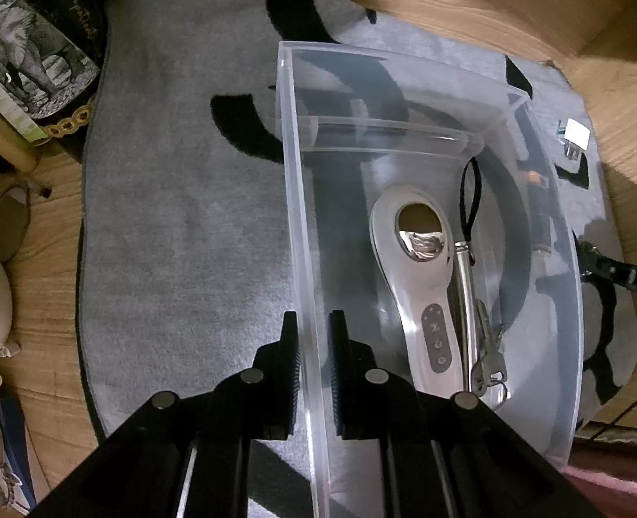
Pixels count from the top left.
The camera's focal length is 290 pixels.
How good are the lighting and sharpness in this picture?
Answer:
The lighting is moderate and a bit muted, with some shine on the plastic and metal, and the main objects are clear enough to make out.
Can you tell how far pixel column 312, row 80 is from the camera?
Answer:
5.1 inches.
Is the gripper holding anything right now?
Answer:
The black jaws are open on either side of the clear bin's wall, and they don't appear to be gripping anything firmly.
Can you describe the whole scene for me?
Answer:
A black two-jaw gripper reaches over a clear plastic bin that sits on a grey cloth with black markings. Inside the bin are a white handheld device with a shiny metal head, a silver cylinder with a black loop, and some keys. Wood-grain surfaces and various other items show around the edges.
From where this photo was taken, how far away is the mat at column 184, row 226?
Answer:
6.2 inches.
